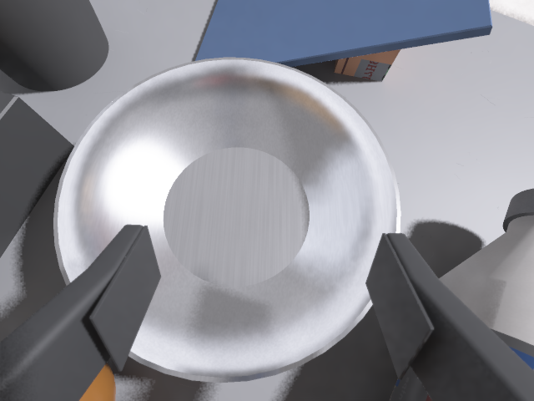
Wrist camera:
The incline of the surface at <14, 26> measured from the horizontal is 89 deg.
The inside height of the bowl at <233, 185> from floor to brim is 32 millimeters.
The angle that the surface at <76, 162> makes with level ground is 79 deg.
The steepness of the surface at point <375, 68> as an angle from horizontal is 90 deg.
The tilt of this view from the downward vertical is 20 deg.
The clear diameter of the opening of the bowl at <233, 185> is 133 millimeters.
